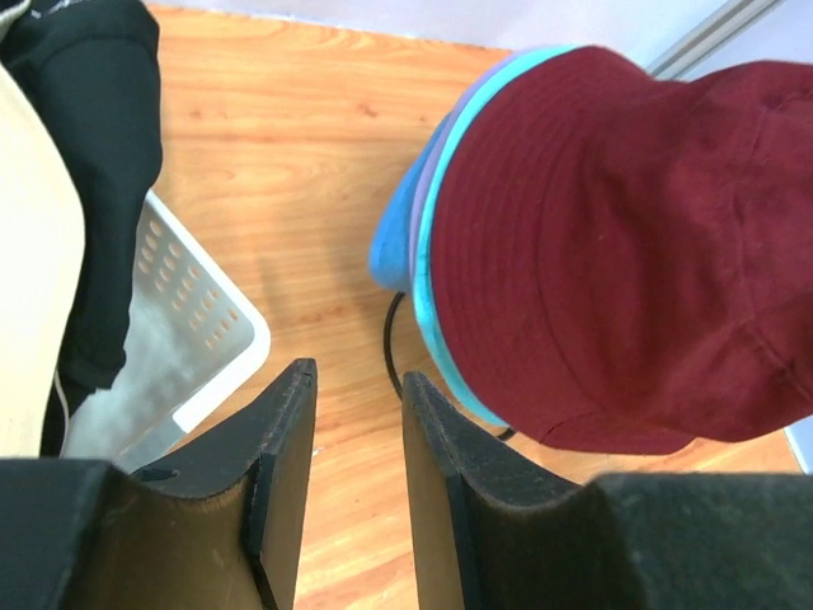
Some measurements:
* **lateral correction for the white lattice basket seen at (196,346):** left by 103 millimetres
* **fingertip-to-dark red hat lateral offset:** right by 110 millimetres
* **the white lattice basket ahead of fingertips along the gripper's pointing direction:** 115 millimetres
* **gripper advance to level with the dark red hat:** 72 millimetres
